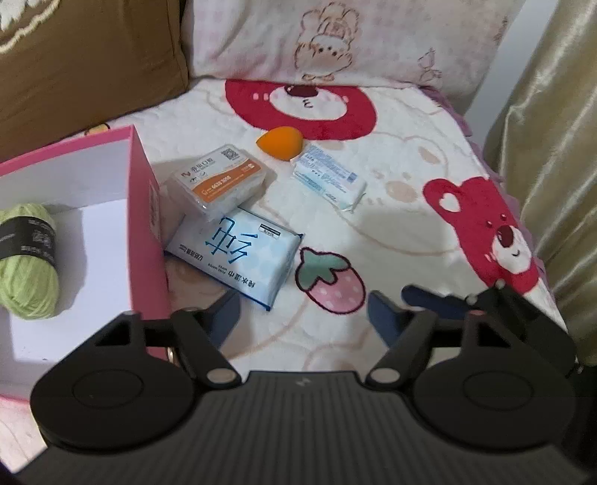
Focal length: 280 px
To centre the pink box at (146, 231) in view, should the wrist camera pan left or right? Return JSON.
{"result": "left"}
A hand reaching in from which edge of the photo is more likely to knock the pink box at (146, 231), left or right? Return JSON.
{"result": "left"}
